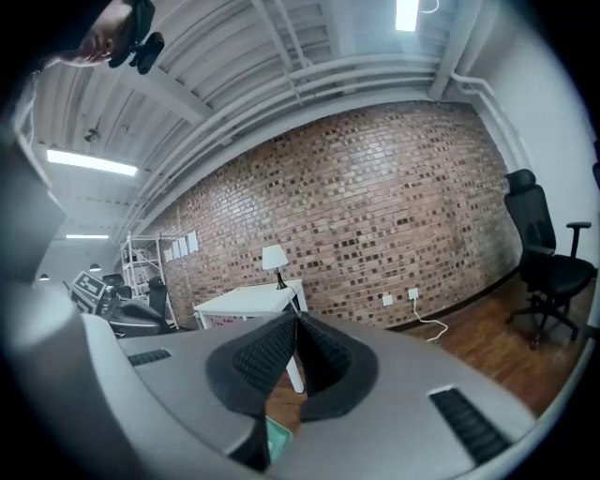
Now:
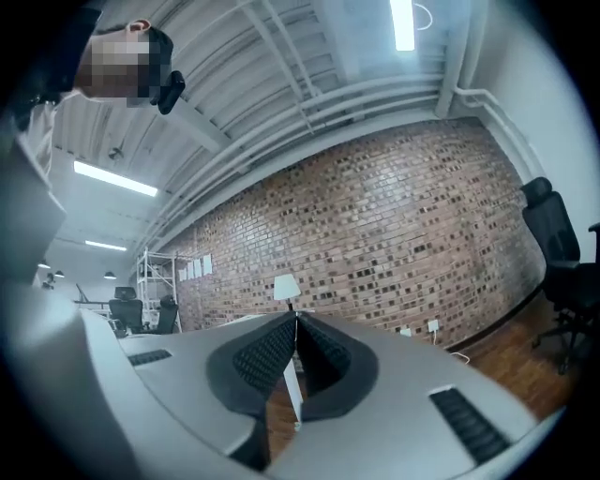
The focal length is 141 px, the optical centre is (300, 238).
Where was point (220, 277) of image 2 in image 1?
[207, 254]
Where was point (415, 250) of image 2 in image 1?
[398, 223]
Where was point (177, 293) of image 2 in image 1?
[165, 275]
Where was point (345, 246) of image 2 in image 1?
[331, 217]
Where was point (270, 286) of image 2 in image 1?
[258, 258]
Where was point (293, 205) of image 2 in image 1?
[280, 177]
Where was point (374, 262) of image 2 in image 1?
[358, 233]
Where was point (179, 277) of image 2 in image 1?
[165, 257]
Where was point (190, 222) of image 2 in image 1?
[172, 200]
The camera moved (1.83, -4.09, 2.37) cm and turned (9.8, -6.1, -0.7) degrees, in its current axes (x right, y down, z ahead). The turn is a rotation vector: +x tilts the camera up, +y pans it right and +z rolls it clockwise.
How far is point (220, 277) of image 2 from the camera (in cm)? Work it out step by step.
Match in image 1: (207, 254)
Lens distortion: too large to triangulate
Depth: about 168.9 cm
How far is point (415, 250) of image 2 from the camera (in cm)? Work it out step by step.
Match in image 1: (398, 223)
Lens distortion: too large to triangulate
Depth: about 96.2 cm
